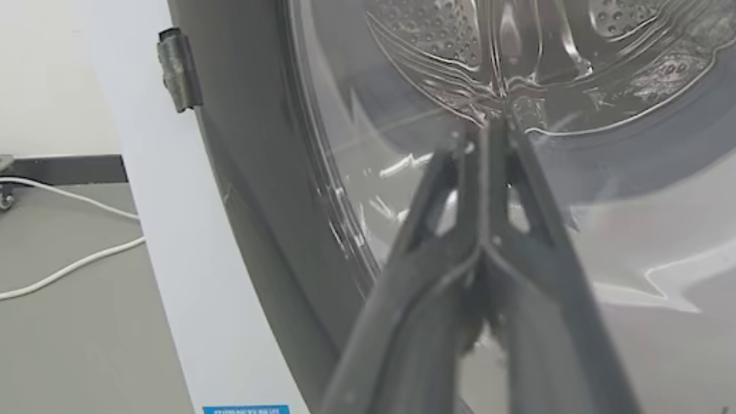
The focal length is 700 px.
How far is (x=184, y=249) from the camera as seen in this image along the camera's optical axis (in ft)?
1.747

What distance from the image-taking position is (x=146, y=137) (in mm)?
482

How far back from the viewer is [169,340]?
0.920 metres

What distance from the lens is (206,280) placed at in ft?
1.796

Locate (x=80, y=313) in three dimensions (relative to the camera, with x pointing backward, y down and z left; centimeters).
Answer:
(-98.1, 12.8, 35.6)

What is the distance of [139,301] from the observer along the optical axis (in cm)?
98.6

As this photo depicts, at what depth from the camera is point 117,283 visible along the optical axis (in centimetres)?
102.4

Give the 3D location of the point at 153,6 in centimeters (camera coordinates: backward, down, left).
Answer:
(-42.5, -11.8, 12.6)

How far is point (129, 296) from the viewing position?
1000 millimetres

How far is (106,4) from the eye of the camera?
43.2cm

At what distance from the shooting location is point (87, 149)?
1.205 meters
